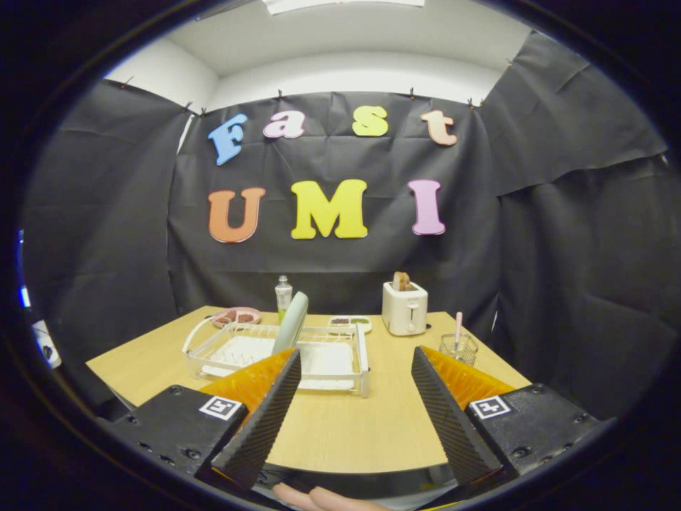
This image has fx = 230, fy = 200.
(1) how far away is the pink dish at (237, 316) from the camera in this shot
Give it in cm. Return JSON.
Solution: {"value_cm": 85.6}
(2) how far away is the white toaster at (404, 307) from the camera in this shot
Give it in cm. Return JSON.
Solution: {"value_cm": 69.0}
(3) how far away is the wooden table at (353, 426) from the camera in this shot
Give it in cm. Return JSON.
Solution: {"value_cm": 27.9}
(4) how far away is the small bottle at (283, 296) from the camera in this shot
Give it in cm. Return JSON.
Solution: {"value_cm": 79.7}
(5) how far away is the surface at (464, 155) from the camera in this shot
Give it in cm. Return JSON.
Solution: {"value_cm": 98.8}
